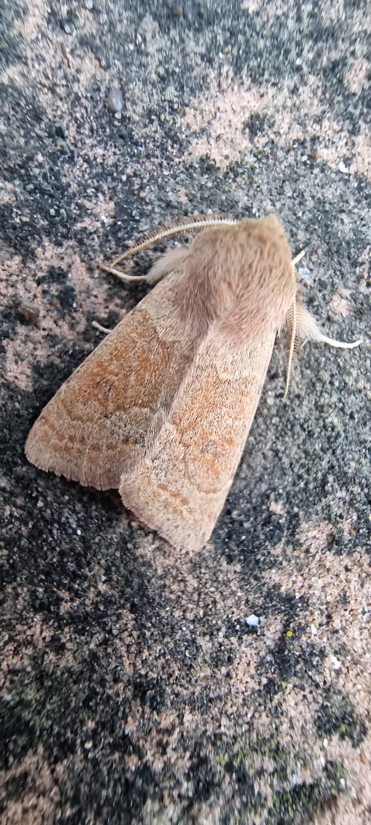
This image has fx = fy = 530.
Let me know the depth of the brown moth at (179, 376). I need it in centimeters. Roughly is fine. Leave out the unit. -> 3
